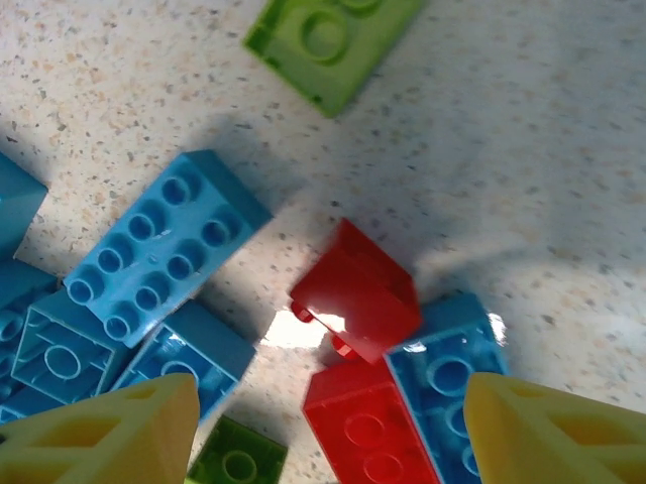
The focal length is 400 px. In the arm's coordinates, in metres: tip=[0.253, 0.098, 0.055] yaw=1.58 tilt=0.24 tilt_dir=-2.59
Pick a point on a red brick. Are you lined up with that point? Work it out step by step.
Red brick: at (353, 292)
Going straight down, the gripper lands at: (339, 345)
Gap right in the image ≈ 0.004 m
Gap up in the image ≈ 0.019 m
Image right, in the arm's axes = (cos(yaw), sin(yaw)) = (cos(1.58), sin(1.58)) = (-0.009, 1.000)
Image up, in the arm's axes = (-sin(yaw), cos(yaw)) = (-1.000, -0.009)
Move = gap right × image right + gap up × image up = 0.004 × (-0.009, 1.000) + 0.019 × (-1.000, -0.009) = (-0.019, 0.004) m
New position = tip + move = (0.253, 0.098) + (-0.019, 0.004) = (0.234, 0.102) m
Distance to move = √((-0.019)² + 0.004²) = 0.019 m
Lined up (within 0.02 m)? 0.019 < 0.02, so yes
